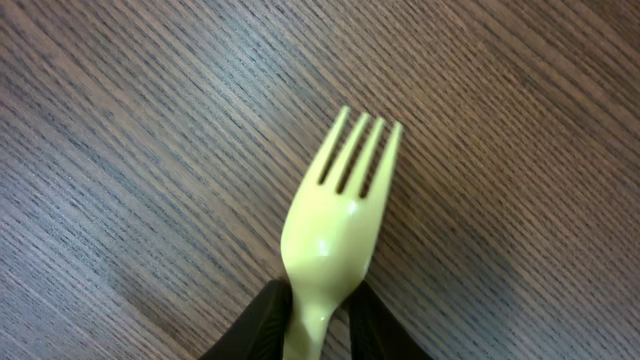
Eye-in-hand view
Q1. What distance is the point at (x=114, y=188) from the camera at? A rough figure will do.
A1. 10cm from the camera.

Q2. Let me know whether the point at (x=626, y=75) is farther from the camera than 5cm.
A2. Yep

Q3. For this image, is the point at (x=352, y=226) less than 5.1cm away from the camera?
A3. Nope

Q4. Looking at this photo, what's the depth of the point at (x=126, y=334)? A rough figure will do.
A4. I'd say 10cm.

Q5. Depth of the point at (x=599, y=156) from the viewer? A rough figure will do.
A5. Approximately 10cm.

